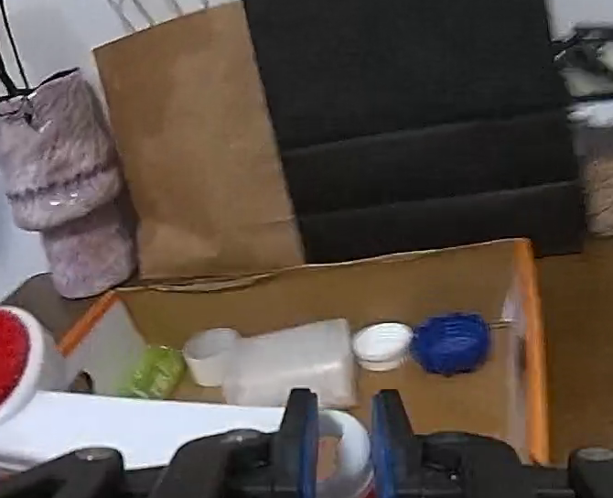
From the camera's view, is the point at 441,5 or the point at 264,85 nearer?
the point at 441,5

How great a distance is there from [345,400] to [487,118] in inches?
10.01

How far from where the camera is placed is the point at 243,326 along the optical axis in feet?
1.74

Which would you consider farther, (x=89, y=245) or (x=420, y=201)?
(x=89, y=245)

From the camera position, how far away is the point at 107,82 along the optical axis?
0.70 metres

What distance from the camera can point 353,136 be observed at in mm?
571

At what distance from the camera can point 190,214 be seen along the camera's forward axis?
0.70 m

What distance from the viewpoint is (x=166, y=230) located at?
72.4cm

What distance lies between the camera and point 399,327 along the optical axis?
48.4cm

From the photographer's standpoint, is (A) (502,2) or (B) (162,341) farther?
(B) (162,341)

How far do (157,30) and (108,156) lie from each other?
15.4 cm

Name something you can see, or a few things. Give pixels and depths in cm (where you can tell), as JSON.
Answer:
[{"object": "blue cap", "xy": [455, 342], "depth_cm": 44.4}, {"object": "white handle", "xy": [155, 428]}, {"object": "white bottle", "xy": [294, 362], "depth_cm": 44.2}, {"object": "white cap", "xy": [383, 342], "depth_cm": 47.5}, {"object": "open cardboard box", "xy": [526, 342], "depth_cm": 35.0}]

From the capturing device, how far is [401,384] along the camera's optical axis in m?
0.45

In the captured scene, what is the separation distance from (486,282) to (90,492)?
414mm

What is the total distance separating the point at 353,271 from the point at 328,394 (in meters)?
0.10

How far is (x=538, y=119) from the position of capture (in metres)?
0.52

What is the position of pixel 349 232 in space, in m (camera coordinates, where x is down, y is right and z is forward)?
(-0.015, 0.038, 0.609)

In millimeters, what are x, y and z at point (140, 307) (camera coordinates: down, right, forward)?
(48, -137, 551)
